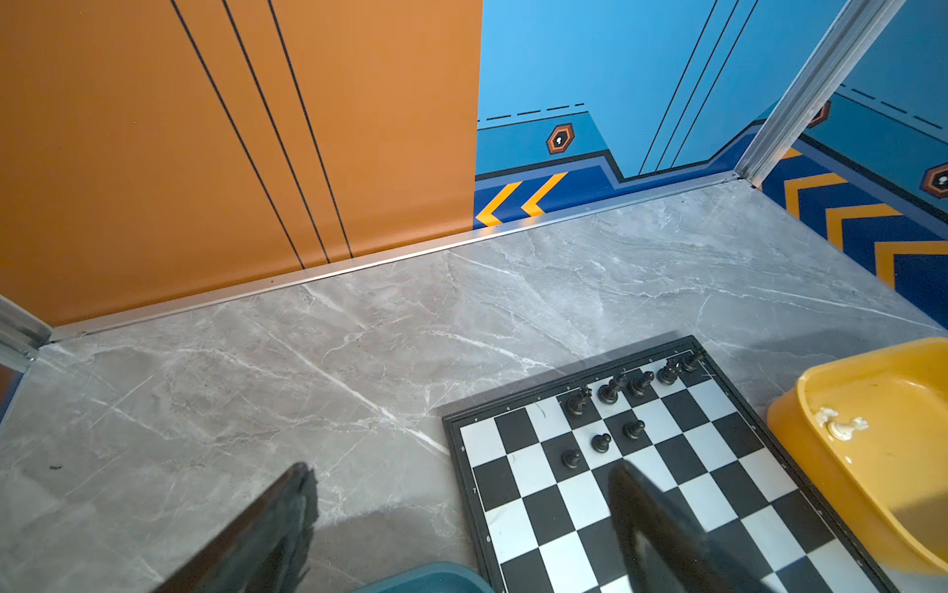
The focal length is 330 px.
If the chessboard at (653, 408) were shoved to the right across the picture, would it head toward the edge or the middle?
the edge

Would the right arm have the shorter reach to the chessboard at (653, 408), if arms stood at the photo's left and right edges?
yes

